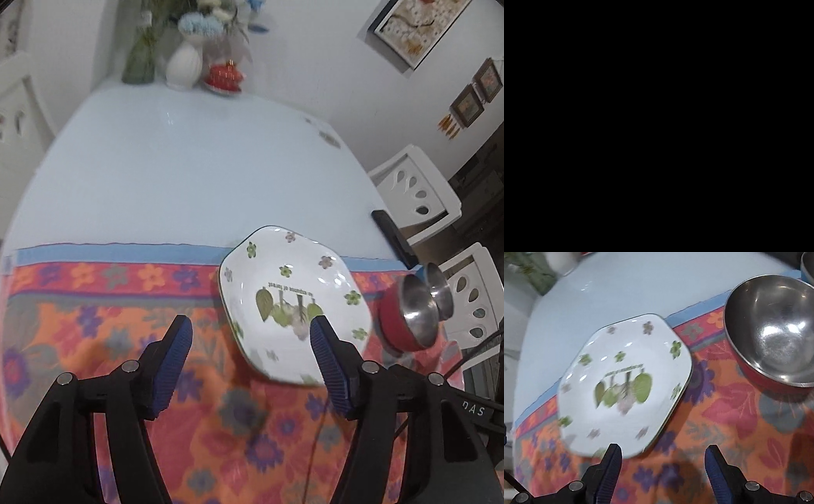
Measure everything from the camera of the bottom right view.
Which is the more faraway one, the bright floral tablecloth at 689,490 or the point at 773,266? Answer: The point at 773,266, by depth.
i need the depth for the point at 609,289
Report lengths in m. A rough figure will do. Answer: Roughly 0.38 m from the viewpoint.
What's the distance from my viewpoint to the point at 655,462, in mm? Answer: Close to 188 mm.
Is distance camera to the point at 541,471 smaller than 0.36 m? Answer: Yes
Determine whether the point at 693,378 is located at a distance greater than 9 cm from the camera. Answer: Yes
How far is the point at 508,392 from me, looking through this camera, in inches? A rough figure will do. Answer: Looks like 18 in.
